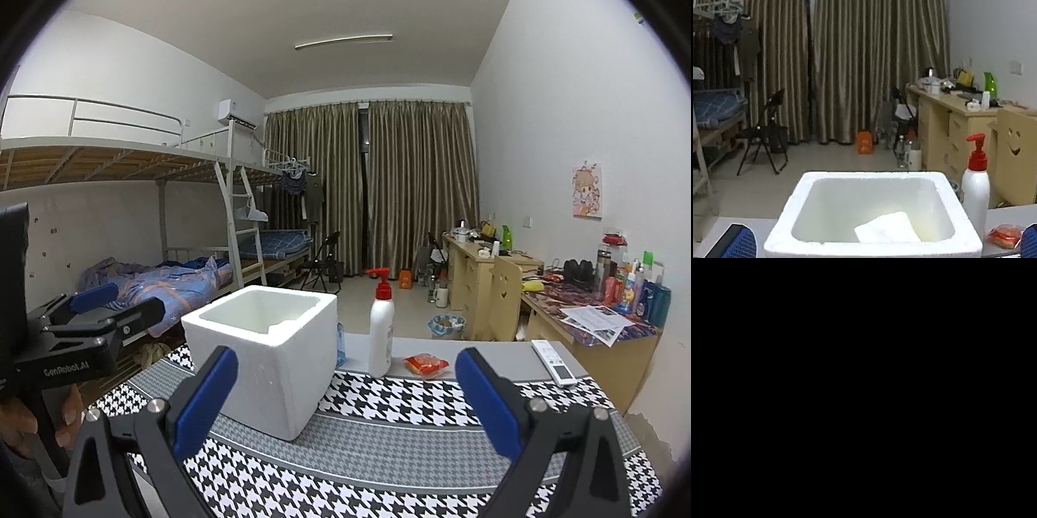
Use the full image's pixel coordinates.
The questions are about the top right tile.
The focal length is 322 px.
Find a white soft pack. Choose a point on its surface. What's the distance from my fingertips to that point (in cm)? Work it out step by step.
Where the fingertips would meet: pixel (887, 216), depth ≈ 13.1 cm
White soft pack: pixel (886, 227), depth ≈ 35.7 cm
Forward = object depth - fingertip depth = 35.7 - 13.1 = 22.6 cm
Right of the fingertips ≈ -0.1 cm
Down from the fingertips ≈ 7.4 cm
Distance = sqrt(forward^2 + right^2 + down^2) = sqrt(22.6^2 + (-0.1)^2 + 7.4^2) = 23.8 cm
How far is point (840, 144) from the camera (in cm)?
392.8
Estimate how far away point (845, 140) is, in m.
3.888
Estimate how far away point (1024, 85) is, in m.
2.213
